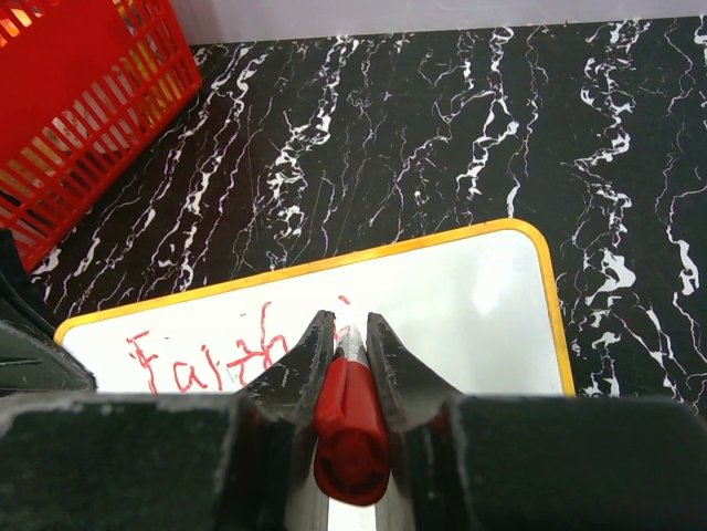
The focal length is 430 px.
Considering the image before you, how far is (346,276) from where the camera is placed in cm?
24.3

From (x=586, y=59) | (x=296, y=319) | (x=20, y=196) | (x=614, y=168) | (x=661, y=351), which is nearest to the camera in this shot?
(x=296, y=319)

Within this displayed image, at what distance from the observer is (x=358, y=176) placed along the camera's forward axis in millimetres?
478

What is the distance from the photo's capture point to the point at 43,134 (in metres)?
0.455

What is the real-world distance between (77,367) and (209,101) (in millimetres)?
454

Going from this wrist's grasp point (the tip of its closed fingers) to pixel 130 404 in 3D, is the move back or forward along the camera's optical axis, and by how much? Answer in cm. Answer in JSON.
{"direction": "back", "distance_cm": 11.4}

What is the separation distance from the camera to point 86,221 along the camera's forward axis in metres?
0.534

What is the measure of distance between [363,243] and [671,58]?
0.400 meters

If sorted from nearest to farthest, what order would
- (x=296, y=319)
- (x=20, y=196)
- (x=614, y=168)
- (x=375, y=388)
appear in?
(x=375, y=388)
(x=296, y=319)
(x=614, y=168)
(x=20, y=196)

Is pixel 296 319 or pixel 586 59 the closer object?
pixel 296 319

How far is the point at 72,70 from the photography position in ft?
1.494

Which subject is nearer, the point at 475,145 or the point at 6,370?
the point at 6,370

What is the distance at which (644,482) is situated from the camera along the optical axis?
0.031 metres

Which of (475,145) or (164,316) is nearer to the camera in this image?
(164,316)

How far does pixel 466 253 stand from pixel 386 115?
33.6 cm

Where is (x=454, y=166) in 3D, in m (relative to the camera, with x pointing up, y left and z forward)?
(0.110, -0.102, 0.458)

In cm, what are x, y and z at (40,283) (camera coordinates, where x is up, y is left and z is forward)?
(-1.6, 37.0, 49.8)

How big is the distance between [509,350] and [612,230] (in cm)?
22.2

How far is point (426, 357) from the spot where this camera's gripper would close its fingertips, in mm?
105

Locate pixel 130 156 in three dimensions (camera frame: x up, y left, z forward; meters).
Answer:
(0.148, 0.295, 0.559)

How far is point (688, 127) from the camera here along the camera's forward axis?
0.423 m

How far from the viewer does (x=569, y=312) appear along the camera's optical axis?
1.169 feet

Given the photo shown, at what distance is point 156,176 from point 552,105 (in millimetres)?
482

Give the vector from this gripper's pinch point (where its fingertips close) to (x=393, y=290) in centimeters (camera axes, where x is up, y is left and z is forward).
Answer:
(0.8, -2.2, 9.1)

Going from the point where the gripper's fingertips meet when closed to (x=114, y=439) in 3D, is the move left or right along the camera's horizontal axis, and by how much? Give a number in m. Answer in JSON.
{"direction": "left", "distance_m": 0.017}

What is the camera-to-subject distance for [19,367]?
0.261m

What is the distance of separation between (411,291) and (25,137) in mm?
450
